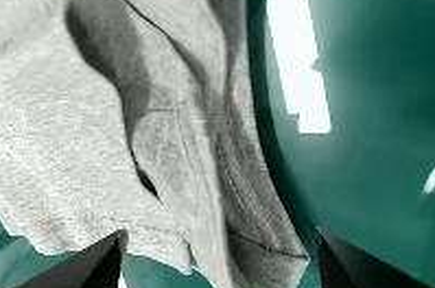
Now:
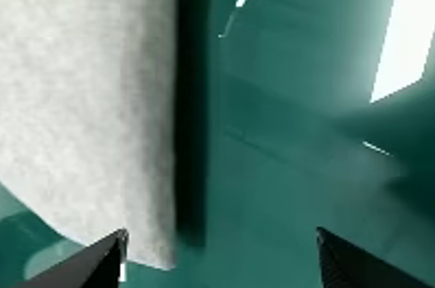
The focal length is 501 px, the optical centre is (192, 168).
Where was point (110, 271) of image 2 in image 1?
on the gripper
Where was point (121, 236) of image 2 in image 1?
on the gripper
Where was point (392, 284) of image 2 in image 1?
on the gripper
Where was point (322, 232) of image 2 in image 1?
on the gripper
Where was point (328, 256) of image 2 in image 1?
on the gripper
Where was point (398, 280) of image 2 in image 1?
on the gripper
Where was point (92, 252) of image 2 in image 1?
on the gripper
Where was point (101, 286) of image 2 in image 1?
on the gripper
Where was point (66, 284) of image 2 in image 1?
on the gripper
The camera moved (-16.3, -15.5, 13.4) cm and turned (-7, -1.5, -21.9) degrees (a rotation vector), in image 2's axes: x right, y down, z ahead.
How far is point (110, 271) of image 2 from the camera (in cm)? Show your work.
Match in image 1: it moves with the camera, so can't triangulate
Depth by eye ≈ 15.0 cm
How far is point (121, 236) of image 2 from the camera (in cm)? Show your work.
Match in image 1: it moves with the camera, so can't triangulate
Depth by eye ≈ 16.5 cm
